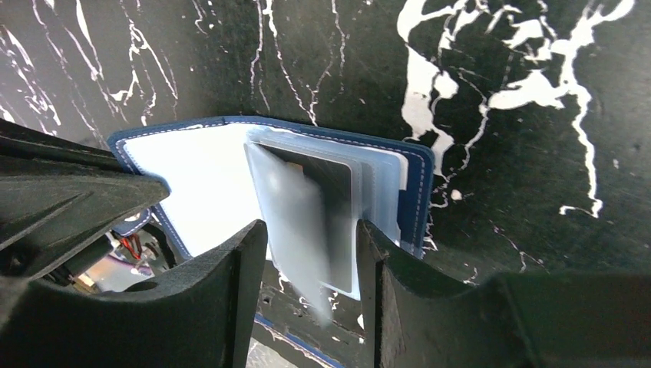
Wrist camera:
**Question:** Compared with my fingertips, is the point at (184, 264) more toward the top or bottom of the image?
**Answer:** bottom

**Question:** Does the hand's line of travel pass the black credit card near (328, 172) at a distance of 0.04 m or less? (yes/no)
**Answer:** yes

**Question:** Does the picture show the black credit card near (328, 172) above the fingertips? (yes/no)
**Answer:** yes

